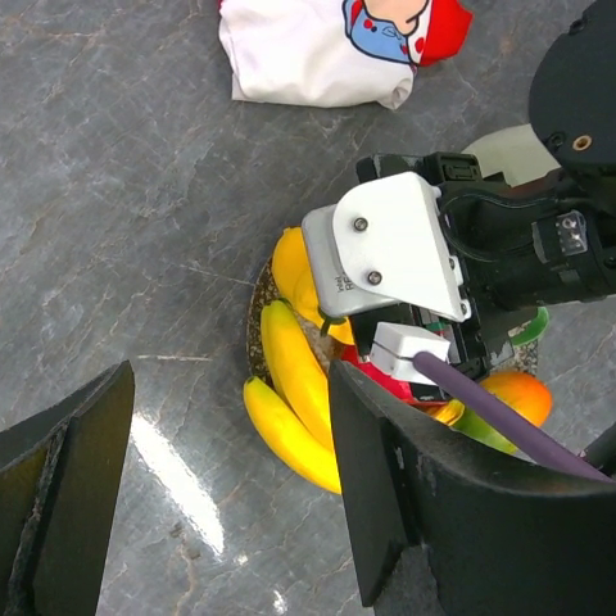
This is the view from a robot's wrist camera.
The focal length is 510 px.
Should the TCP slide left or right to align with the round speckled dish at (524, 359)?

Right.

How much more forward travel do the fingers need to be level with the round speckled dish at (524, 359)? A rough figure will do.

Approx. 18 centimeters.

